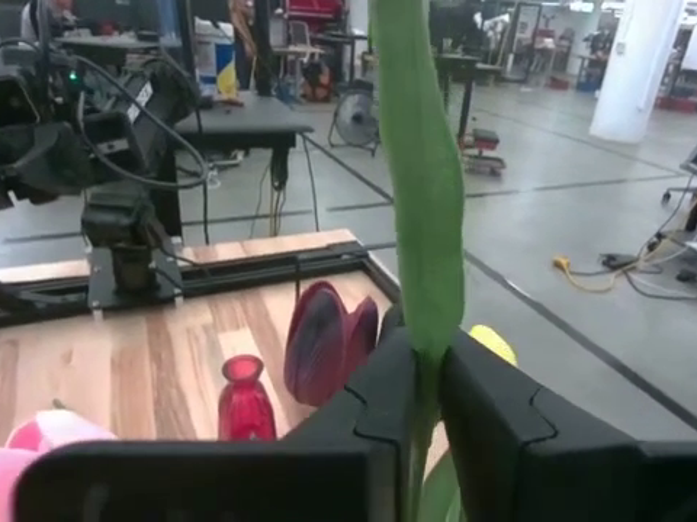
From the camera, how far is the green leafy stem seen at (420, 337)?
Around 4 inches.
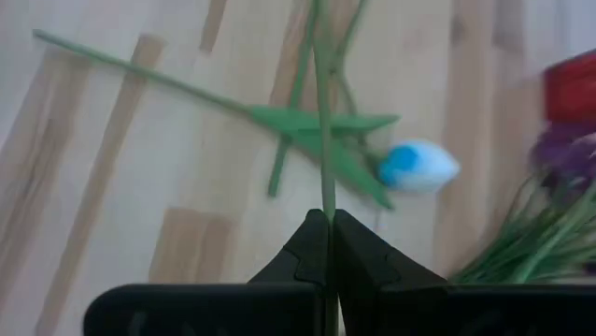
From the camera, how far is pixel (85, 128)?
Around 7 inches.
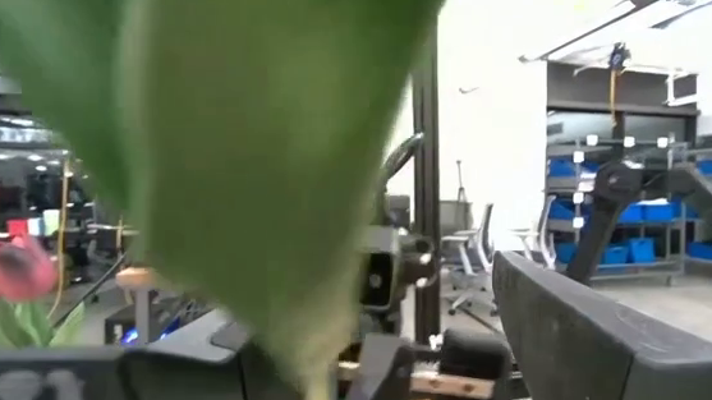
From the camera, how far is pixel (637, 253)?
Around 176 inches.
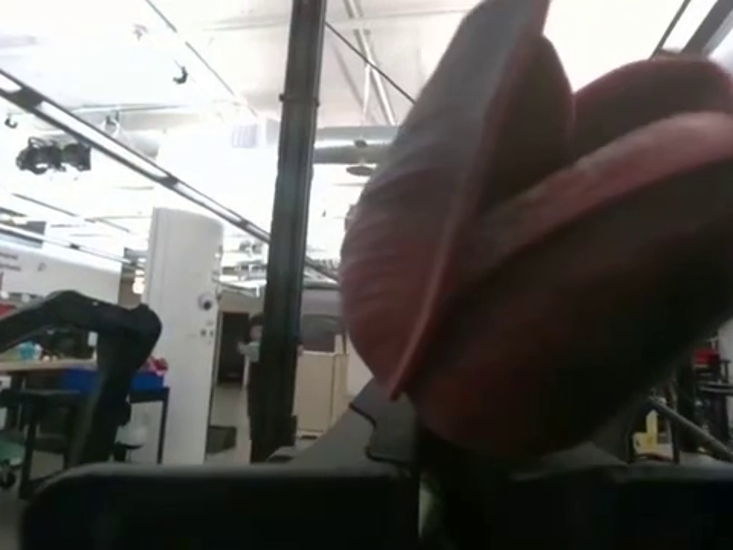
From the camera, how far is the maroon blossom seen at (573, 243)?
Around 2 inches.
